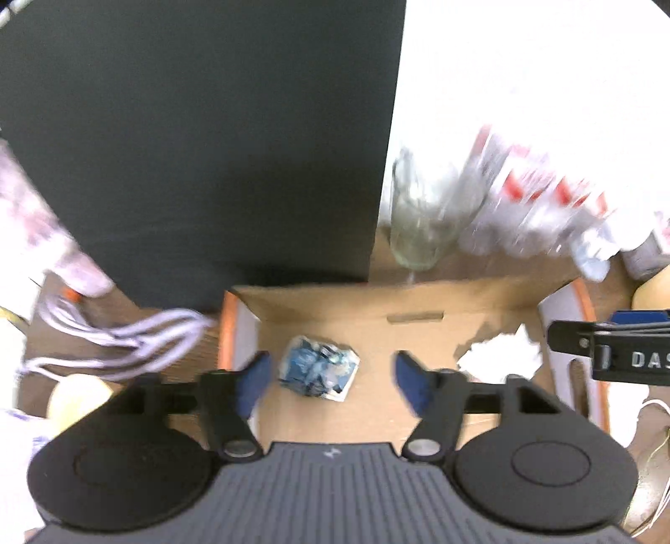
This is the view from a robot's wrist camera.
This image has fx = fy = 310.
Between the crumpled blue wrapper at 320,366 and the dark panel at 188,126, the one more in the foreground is the dark panel.
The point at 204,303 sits 30.6 cm from the camera.
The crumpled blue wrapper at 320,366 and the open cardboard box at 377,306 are 7.8 cm apart.
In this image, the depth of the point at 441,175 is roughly 29.7 cm.
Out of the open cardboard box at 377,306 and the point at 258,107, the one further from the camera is the open cardboard box at 377,306.
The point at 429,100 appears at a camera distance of 22.4 cm.
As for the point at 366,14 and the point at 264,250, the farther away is the point at 264,250.
